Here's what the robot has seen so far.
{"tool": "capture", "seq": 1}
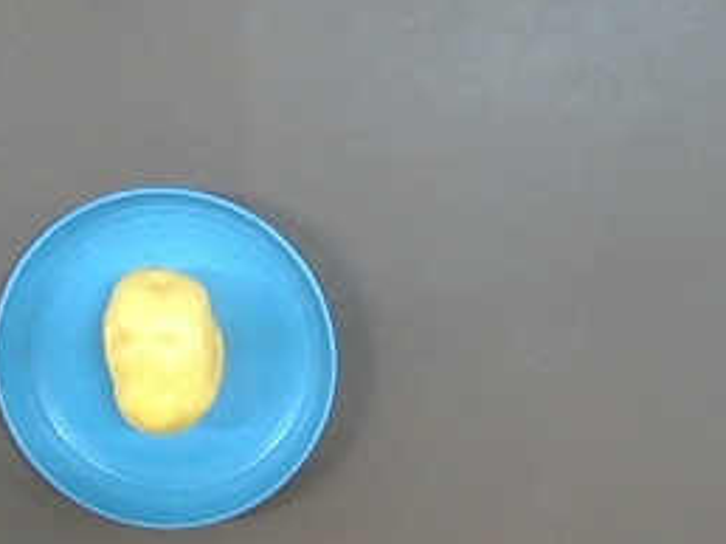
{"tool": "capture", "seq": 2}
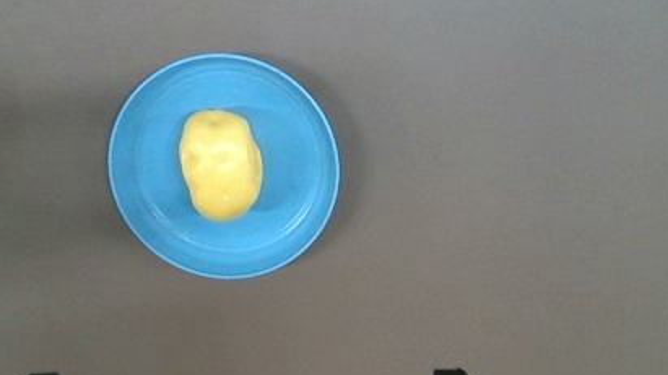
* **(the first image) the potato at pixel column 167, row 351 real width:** 6cm
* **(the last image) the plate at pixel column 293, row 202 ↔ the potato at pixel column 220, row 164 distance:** 9cm
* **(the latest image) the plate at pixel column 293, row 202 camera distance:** 54cm
